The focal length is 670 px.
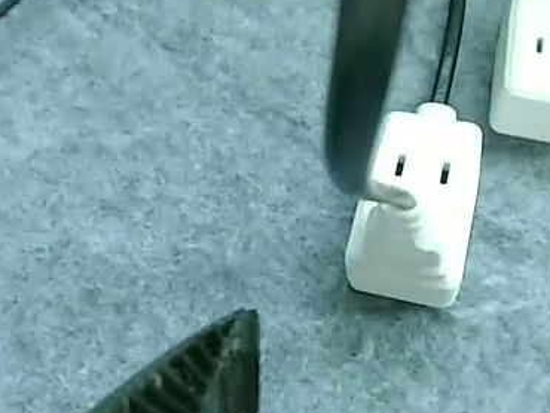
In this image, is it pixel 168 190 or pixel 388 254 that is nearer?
pixel 388 254

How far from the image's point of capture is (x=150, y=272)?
19.4 cm

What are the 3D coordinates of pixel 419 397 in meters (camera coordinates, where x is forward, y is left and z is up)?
(0.174, -0.038, -0.050)

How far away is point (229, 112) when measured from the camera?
0.211m

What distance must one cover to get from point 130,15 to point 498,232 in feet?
0.456

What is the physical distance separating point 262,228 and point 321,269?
0.070 feet

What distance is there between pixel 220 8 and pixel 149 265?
0.091 m

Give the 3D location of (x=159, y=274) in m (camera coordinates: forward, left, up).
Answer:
(0.194, 0.033, -0.019)

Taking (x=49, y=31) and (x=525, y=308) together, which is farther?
(x=49, y=31)

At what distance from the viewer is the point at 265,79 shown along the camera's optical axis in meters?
0.214

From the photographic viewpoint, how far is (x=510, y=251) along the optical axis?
18.6 centimetres

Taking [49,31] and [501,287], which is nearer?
[501,287]

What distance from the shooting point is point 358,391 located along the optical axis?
0.177 meters

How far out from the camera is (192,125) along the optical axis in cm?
21.0

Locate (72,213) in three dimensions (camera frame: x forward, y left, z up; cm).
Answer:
(20.3, 6.0, -0.2)

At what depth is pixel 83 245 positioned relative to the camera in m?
0.199

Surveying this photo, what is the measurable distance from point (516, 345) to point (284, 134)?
0.091 meters

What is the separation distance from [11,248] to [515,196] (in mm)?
148

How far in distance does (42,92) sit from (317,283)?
10.9 cm

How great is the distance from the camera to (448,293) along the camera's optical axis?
0.174 m

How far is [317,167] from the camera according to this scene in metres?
0.201
